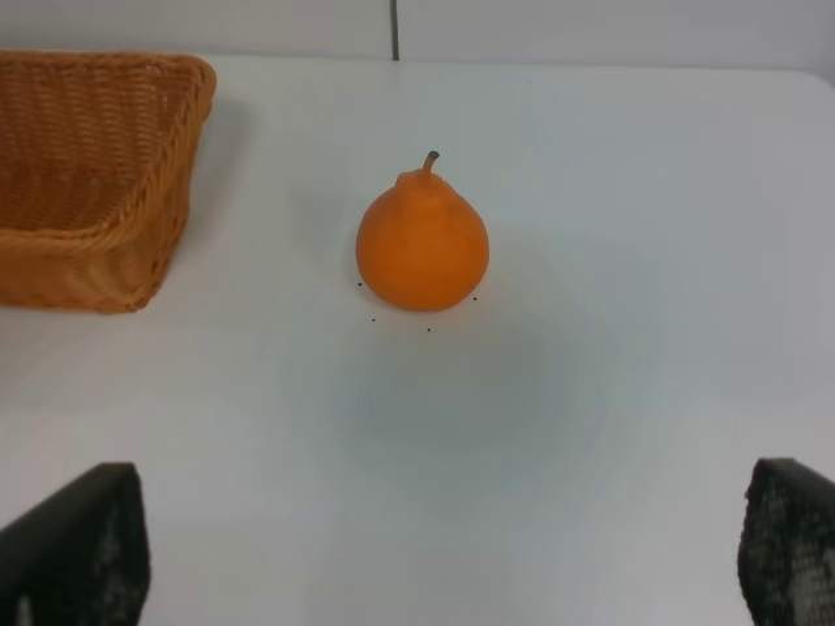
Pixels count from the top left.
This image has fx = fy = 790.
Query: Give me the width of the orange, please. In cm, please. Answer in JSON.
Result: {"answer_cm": 8.5}
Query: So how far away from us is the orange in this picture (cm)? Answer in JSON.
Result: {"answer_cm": 46.4}
